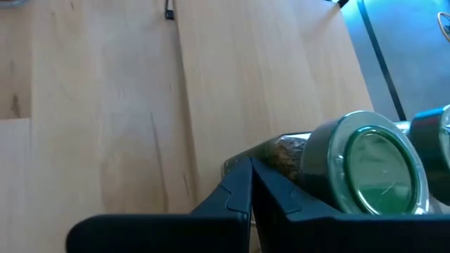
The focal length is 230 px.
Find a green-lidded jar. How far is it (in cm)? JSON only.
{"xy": [363, 172], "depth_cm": 8.0}
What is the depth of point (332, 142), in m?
0.08
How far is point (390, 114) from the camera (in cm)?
158.3
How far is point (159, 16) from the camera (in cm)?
23.7
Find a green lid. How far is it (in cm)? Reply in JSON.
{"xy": [378, 164], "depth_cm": 8.4}
